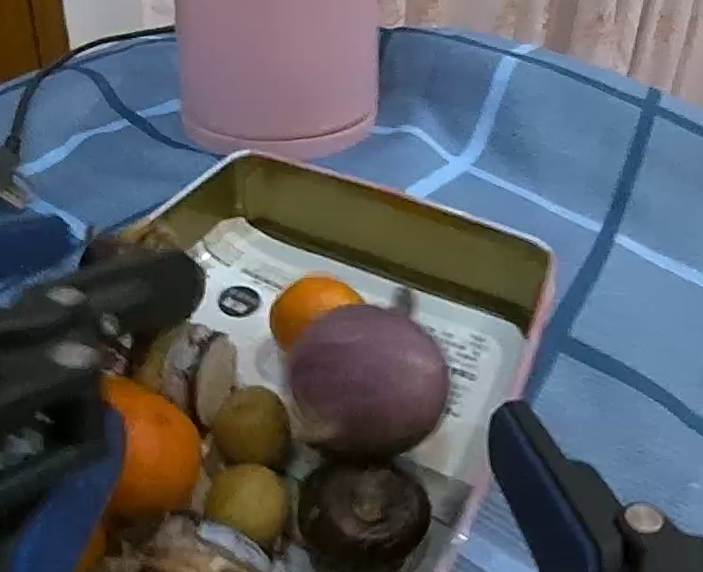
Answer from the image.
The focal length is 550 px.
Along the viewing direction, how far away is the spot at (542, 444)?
The spot at (542, 444) lies at roughly 9.8 centimetres from the camera.

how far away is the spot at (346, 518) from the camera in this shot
From where the picture was taken, the spot at (346, 518) is about 14.0 centimetres away.

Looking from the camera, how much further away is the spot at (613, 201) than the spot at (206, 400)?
How much farther the spot at (613, 201) is than the spot at (206, 400) from the camera: 13.9 centimetres.

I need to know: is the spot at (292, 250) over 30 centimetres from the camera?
Nope

